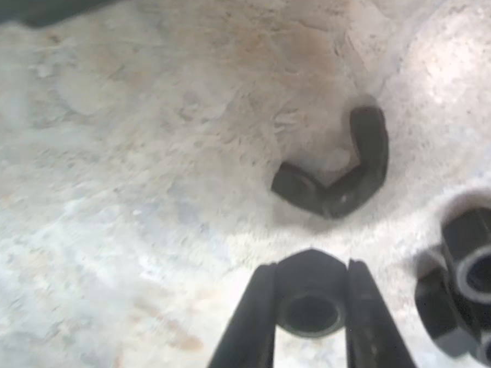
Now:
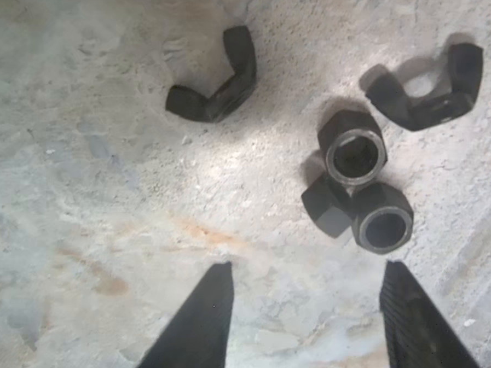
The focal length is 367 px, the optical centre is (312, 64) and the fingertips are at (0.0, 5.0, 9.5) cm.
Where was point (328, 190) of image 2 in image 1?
[451, 301]
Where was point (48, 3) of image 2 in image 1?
[150, 61]
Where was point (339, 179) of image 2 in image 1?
[468, 294]
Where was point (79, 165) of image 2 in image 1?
[166, 229]
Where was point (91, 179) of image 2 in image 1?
[176, 244]
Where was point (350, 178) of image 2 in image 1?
[482, 294]
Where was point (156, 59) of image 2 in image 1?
[265, 132]
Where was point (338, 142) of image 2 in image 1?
[476, 256]
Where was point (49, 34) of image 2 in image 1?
[147, 94]
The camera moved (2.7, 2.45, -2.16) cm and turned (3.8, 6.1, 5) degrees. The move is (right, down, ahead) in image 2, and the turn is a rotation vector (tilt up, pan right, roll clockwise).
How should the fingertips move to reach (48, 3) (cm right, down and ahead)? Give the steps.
Same point in image 1: (150, 61)
Lens distortion: small
Corrected for the turn = (150, 61) rotated by (-3.8, -6.1, -5) degrees = (102, 103)
Parallax in y = 103 - 3 = 100 px
Pixels from centre = 103 - 64 = 39 px
Depth = (focal length × move down - pixels from centre × move ahead) / parallax = (367 × 2.45 - 39 × (-2.16)) / 100 = (899.15 - (-84.24)) / 100 = 983.39 / 100 = 9.8 cm
Right of the camera = (x - centre x) × depth / focal length = (48 - 312) × 9.8 / 367 = -7.0 cm
Down from the camera = (y - centre y) × depth / focal length = (3 - 64) × 9.8 / 367 = -1.6 cm
From the fingertips = (right, down, depth) - fingertips = (-7.0, -1.6, 9.8) - (0.0, 5.0, 9.5) = (-7.0, -6.6, 0.3) cm
If I closed now, would that point be between the fingertips? no
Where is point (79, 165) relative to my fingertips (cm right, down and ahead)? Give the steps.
Same point in image 1: (166, 229)
Lens distortion: small
Corrected for the turn = (166, 229) rotated by (-3.8, -6.1, -5) degrees = (130, 283)
Parallax in y = 283 - 165 = 118 px
Pixels from centre = 283 - 64 = 219 px
Depth = (focal length × move down - pixels from centre × move ahead) / parallax = (367 × 2.45 - 219 × (-2.16)) / 118 = (899.15 - (-473.04)) / 118 = 1372.19 / 118 = 11.6 cm
Right of the camera ≈ -7.3 cm
Down from the camera ≈ 3.0 cm
From the fingertips = (right, down, depth) - fingertips = (-7.3, 3.0, 11.6) - (0.0, 5.0, 9.5) = (-7.3, -2.0, 2.1) cm
If I closed now, would that point be between the fingertips? no
